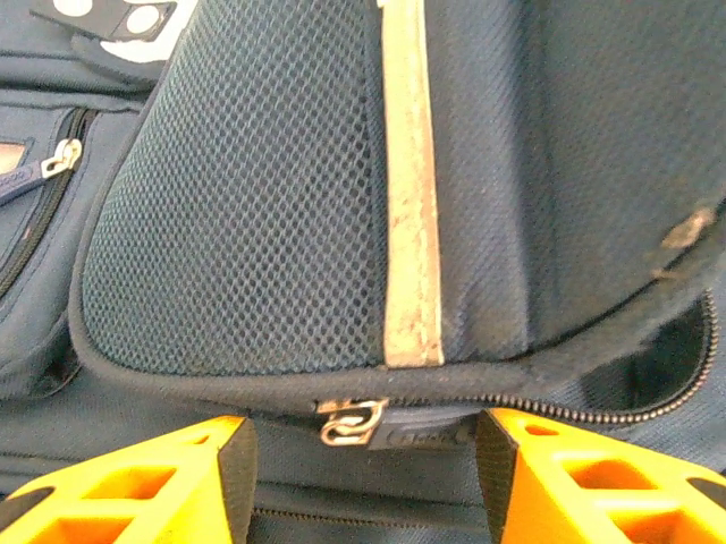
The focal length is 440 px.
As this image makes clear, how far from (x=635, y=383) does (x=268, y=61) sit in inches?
4.68

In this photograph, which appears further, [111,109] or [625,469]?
[111,109]

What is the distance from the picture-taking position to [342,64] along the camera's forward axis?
0.081 meters

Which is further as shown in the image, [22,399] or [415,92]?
[22,399]

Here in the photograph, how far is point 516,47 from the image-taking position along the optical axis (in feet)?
0.251

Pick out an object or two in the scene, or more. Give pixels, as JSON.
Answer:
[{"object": "mesh pocket", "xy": [250, 215]}]

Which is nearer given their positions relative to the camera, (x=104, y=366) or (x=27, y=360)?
(x=104, y=366)

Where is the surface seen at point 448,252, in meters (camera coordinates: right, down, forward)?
(0.015, -0.003, 0.075)

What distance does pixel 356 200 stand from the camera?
0.079m

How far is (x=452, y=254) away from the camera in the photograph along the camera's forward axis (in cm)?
7.5

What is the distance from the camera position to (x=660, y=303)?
0.063 metres

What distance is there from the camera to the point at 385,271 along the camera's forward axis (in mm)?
77

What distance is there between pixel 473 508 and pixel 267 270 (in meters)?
0.085

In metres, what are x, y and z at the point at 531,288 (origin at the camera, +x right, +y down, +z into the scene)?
(0.029, 0.003, 0.075)

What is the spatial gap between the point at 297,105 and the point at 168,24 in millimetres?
161

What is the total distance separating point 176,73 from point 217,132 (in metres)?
0.021

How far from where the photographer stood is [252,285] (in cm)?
8.6

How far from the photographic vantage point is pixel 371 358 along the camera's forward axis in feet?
0.253
